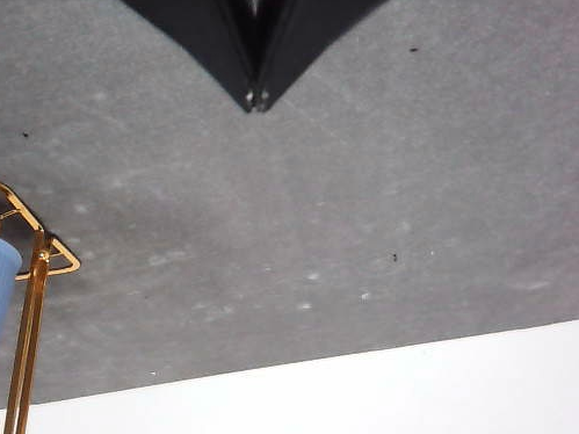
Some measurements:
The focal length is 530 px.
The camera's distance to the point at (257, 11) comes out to 122 mm.
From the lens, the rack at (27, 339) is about 340 mm away.
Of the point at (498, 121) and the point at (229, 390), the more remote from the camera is the point at (229, 390).
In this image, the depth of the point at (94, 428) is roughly 720 mm.
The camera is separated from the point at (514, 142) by 363 mm.
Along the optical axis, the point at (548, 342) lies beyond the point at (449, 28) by 424 mm.
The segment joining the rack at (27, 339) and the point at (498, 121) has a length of 335 mm.
